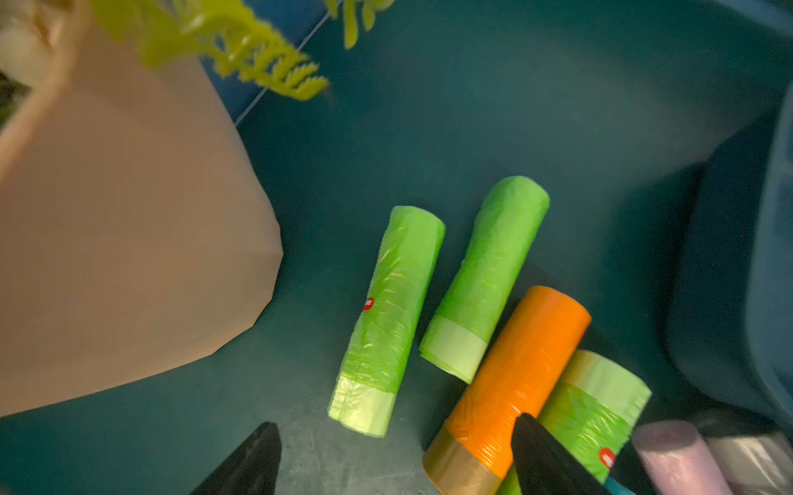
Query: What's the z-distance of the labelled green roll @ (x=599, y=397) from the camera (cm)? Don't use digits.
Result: seventeen centimetres
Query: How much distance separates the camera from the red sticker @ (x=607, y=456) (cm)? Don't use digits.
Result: seventeen centimetres
